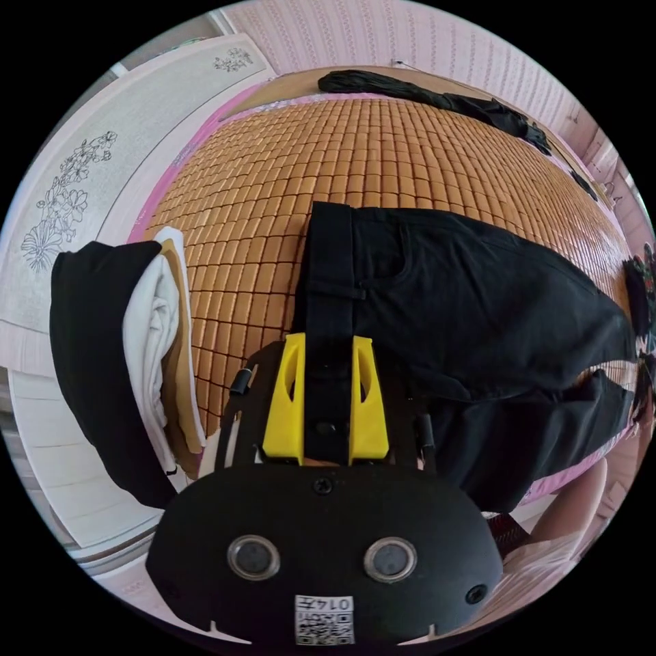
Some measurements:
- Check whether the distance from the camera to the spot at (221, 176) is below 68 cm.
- yes
